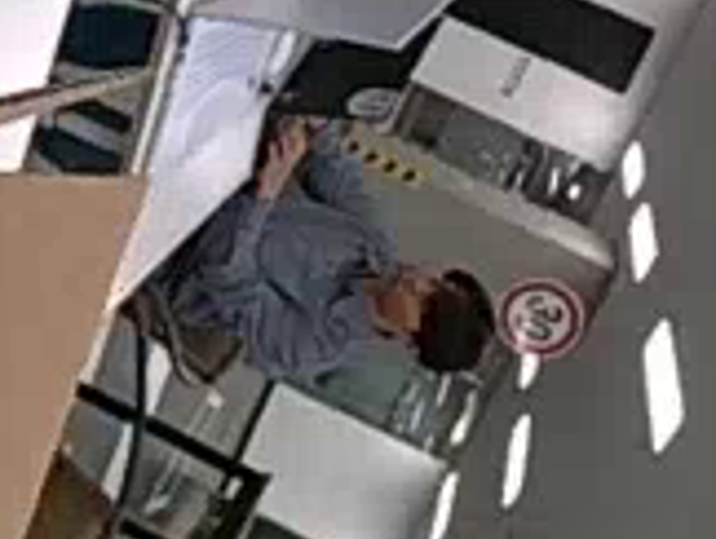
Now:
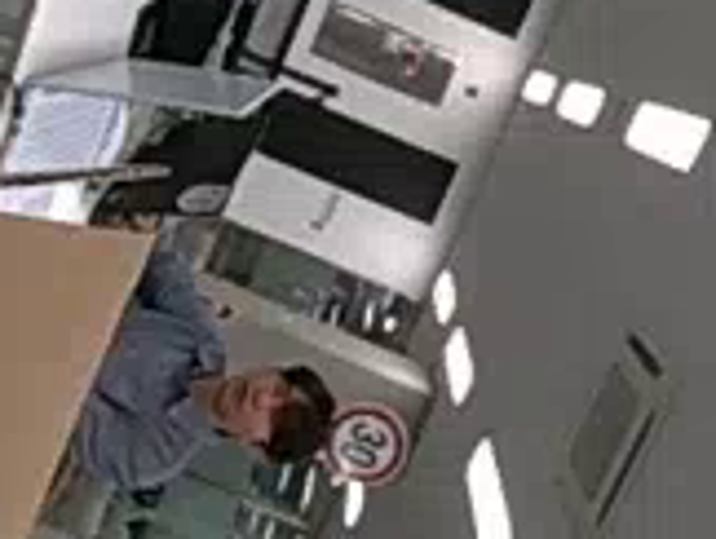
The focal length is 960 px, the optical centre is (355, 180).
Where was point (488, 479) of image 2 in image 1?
[664, 360]
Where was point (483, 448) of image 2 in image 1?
[662, 329]
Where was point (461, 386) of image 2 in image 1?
[644, 263]
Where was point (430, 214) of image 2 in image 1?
[623, 82]
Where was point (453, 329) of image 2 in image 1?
[638, 204]
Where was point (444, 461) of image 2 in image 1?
[620, 338]
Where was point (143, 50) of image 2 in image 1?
out of view
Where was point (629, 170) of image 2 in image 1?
out of view
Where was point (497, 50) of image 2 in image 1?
out of view
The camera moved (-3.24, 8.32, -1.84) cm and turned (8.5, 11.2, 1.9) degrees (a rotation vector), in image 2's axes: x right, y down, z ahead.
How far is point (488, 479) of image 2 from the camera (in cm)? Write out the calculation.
In image 1: (664, 360)
Lens distortion: small
Corrected for the turn = (664, 360) rotated by (-8.5, -11.2, -1.9) degrees = (482, 494)
Shift in y = 494 - 479 = 15 px
Pixels from centre = 494 - 180 = 314 px
Depth = (focal length * move down - pixels from centre * move ahead) / shift = (960 * 8.32 - 314 * (-1.84)) / 15 = (7987.2 - (-577.76)) / 15 = 8564.96 / 15 = 571.0 cm
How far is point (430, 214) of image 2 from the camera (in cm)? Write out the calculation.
In image 1: (623, 82)
Lens distortion: small
Corrected for the turn = (623, 82) rotated by (-8.5, -11.2, -1.9) degrees = (427, 221)
Shift in y = 221 - 214 = 7 px, too small to triangulate
Depth ≈ 991.8 cm
